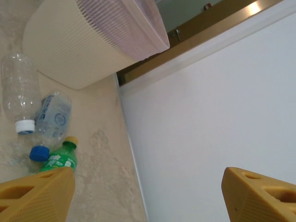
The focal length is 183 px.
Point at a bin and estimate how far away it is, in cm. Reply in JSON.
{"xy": [92, 41], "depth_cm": 38.9}
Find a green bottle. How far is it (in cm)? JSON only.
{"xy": [60, 159], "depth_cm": 35.4}
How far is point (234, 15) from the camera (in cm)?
70.1
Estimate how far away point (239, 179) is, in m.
0.078
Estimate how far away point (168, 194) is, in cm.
68.0
